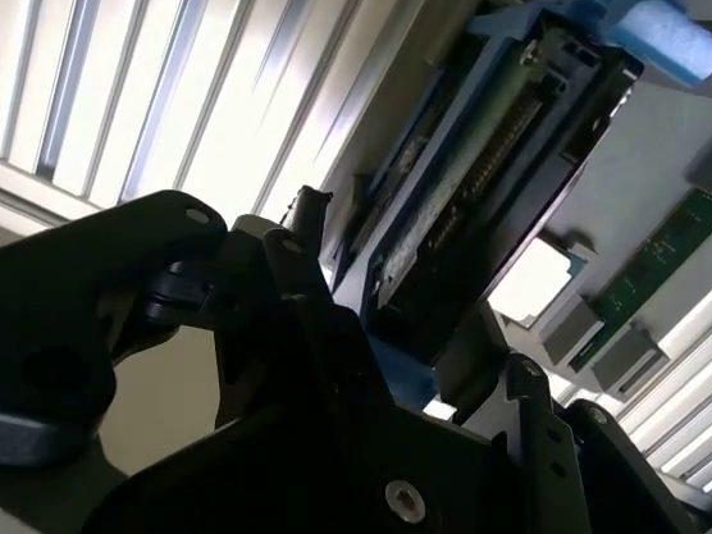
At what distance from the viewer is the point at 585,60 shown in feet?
0.267

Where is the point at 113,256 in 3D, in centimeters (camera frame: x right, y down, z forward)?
(-4.0, -0.2, 8.5)

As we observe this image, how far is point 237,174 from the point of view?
0.261 m

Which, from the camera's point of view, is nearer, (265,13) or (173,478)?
(173,478)

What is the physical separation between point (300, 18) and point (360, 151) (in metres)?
0.063

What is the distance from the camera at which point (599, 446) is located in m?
0.103

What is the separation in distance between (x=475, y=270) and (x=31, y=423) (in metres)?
0.077

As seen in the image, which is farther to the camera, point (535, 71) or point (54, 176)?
point (54, 176)

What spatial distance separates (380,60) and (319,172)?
0.060 meters

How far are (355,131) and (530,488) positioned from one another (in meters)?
0.189

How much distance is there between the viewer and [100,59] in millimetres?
239

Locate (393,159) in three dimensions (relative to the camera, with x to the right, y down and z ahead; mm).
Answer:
(16, -46, 217)

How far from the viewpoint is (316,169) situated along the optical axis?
0.255 meters

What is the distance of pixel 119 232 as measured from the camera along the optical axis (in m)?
0.091

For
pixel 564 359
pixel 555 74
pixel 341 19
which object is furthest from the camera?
pixel 564 359

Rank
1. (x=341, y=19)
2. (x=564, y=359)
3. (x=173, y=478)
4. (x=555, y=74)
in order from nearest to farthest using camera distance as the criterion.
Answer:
(x=173, y=478) < (x=555, y=74) < (x=341, y=19) < (x=564, y=359)

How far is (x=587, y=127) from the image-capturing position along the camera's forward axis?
3.32 inches

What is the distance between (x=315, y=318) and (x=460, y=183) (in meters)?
0.038

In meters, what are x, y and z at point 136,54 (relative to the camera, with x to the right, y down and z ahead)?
(-0.101, -0.098, 0.237)

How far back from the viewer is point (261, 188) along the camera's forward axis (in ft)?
0.866

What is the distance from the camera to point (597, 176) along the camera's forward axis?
9.28 inches

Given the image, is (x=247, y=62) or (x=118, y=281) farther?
(x=247, y=62)

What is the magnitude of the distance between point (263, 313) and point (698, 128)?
22.2cm
